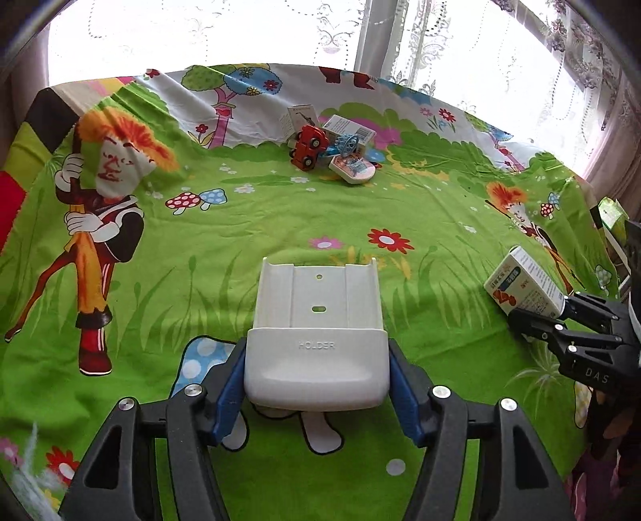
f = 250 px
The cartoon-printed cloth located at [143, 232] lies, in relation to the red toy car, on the left side of it in the image.
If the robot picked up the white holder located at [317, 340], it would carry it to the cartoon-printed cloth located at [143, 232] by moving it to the left in the frame.
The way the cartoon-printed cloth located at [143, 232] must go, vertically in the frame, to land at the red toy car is up.
